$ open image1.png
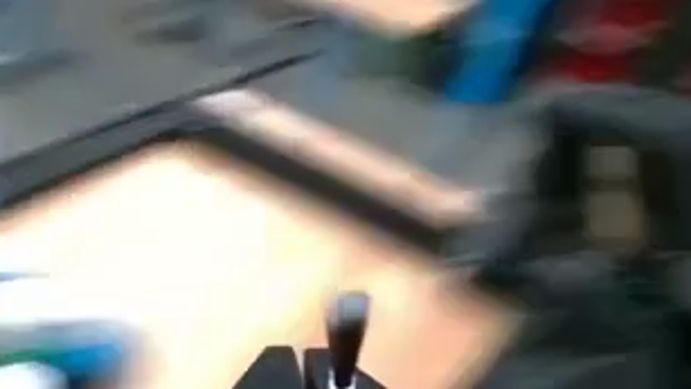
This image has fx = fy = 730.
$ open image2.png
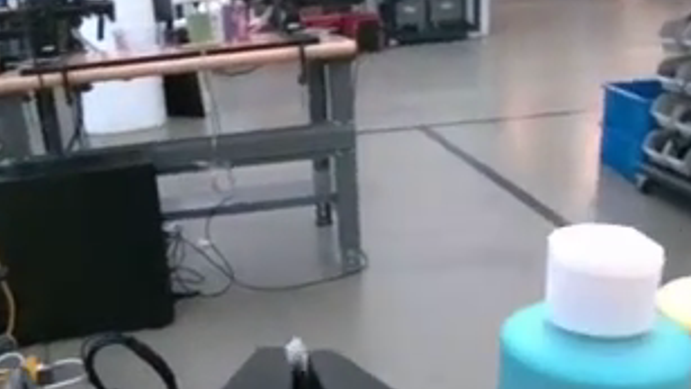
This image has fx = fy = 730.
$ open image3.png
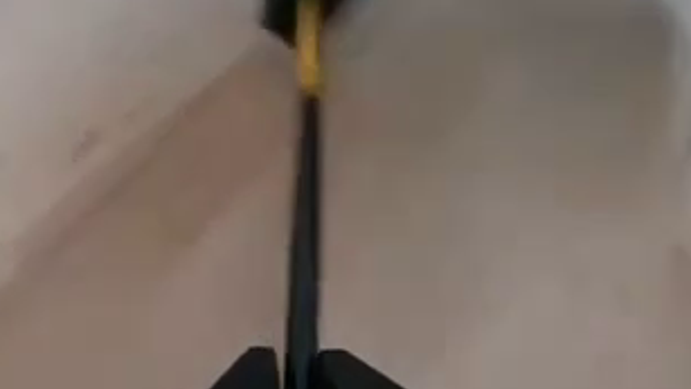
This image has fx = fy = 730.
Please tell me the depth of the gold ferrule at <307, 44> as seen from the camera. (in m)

approx. 0.144 metres

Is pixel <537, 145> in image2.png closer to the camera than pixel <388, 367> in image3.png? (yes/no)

no

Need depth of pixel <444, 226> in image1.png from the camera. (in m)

approx. 0.759 metres

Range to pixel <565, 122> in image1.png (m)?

approx. 0.235 metres

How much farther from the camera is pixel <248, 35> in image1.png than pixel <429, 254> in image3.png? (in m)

3.884 metres

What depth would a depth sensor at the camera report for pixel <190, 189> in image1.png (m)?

approx. 0.669 metres

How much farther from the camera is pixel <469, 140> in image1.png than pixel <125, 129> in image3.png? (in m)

3.762 metres

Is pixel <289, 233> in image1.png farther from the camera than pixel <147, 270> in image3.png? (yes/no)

yes

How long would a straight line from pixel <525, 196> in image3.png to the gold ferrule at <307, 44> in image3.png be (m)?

approx. 0.053 metres

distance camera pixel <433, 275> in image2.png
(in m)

approx. 2.752 metres

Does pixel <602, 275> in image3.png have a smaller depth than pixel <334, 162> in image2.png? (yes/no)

yes

